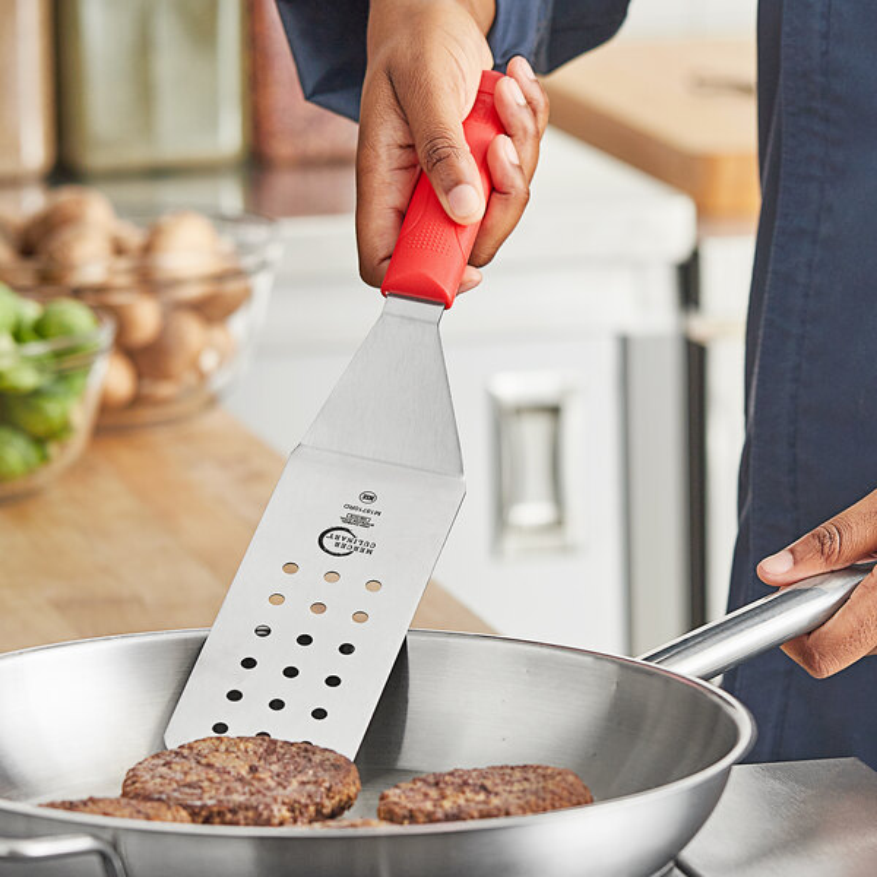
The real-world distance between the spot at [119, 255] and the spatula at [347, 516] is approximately 0.892 m.
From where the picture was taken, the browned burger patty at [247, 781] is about 0.995 m away.
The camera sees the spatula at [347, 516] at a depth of 1.109 m.
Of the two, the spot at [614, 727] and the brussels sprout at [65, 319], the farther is the brussels sprout at [65, 319].
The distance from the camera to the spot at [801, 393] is 1.391 m.
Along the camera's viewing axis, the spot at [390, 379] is 1.141 m out.
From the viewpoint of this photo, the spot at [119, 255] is 1.958 m away.
